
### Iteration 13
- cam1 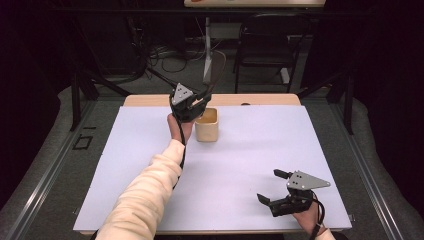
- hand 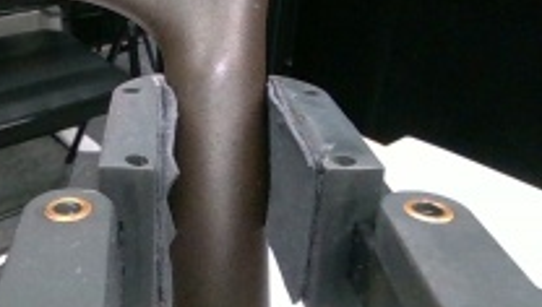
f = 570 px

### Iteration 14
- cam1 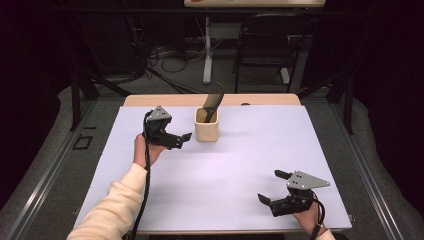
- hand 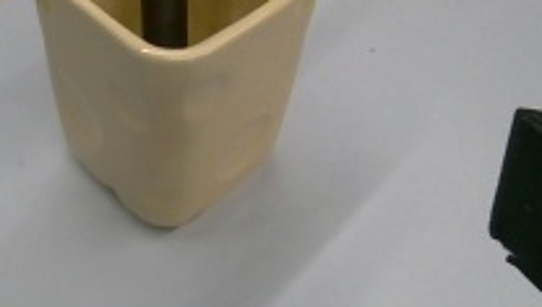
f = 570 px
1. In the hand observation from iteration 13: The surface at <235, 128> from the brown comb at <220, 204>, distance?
about 14 millimeters
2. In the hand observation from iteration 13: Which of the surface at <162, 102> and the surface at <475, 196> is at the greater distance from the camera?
the surface at <475, 196>
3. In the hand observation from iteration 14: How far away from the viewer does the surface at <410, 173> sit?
about 289 millimeters
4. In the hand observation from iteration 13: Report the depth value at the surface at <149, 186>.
about 78 millimeters
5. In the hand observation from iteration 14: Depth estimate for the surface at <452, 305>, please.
about 252 millimeters
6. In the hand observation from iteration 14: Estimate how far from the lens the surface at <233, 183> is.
about 255 millimeters
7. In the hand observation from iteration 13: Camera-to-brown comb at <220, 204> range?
about 100 millimeters
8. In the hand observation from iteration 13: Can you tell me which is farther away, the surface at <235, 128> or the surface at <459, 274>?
the surface at <235, 128>
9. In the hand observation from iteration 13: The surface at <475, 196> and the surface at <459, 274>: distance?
about 438 millimeters
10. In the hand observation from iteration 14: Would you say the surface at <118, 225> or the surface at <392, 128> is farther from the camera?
the surface at <392, 128>
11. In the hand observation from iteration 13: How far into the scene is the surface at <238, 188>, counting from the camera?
about 102 millimeters
